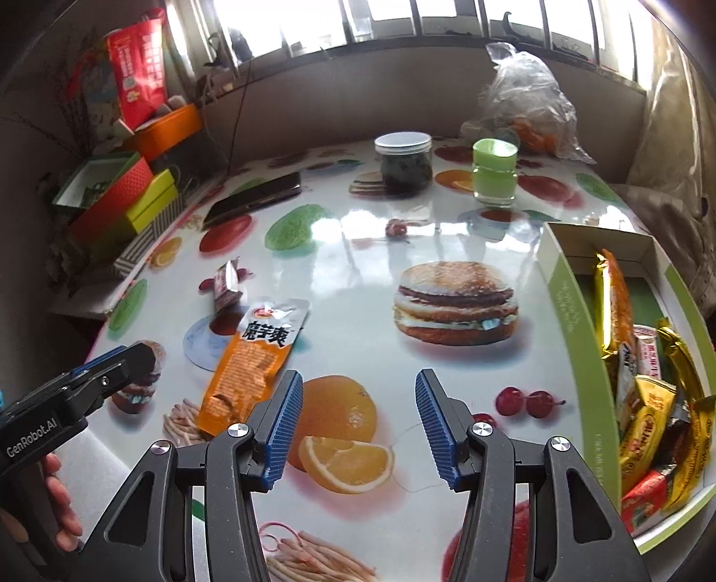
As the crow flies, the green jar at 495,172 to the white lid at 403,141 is 11 cm.
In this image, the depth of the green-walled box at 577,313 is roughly 13 cm.
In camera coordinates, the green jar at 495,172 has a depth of 24 cm.
